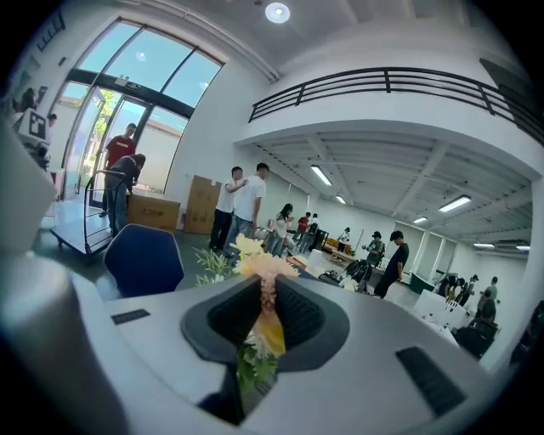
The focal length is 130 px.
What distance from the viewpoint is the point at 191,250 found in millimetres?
2054

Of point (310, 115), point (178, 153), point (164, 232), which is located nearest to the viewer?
point (164, 232)

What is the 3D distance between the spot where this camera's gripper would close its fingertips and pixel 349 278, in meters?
1.674

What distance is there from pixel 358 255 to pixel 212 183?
5.984m

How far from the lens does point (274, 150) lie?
3.471m

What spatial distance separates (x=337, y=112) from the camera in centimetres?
128.5

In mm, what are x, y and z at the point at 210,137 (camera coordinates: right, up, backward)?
(-1454, 1839, -2618)

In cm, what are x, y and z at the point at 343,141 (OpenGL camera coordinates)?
(130.8, 132.1, -196.0)

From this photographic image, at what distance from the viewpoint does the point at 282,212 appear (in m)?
2.884

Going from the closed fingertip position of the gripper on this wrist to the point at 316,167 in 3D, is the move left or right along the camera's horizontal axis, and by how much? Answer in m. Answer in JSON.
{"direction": "right", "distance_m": 1.058}

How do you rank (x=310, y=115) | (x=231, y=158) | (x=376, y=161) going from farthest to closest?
(x=231, y=158), (x=376, y=161), (x=310, y=115)

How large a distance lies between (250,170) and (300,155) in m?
1.470

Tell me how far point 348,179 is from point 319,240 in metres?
2.744

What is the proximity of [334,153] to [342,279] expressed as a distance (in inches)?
97.29

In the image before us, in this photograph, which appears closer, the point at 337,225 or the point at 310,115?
the point at 310,115

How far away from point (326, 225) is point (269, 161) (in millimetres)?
3795

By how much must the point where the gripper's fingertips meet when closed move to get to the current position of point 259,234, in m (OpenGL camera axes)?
(-0.421, -0.690, -4.473)

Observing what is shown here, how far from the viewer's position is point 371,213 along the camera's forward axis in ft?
15.426

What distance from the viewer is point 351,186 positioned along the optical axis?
393.3cm

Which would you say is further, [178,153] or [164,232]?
[178,153]

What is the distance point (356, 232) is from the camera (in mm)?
4943

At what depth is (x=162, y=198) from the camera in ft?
5.760

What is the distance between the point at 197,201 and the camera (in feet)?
8.647

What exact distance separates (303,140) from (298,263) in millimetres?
2400

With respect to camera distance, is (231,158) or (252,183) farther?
(231,158)

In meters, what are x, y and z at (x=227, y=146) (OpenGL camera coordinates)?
(-1.123, 1.729, -2.953)

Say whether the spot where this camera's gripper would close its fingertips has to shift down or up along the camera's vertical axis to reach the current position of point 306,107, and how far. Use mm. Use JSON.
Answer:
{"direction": "up", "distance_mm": 1728}
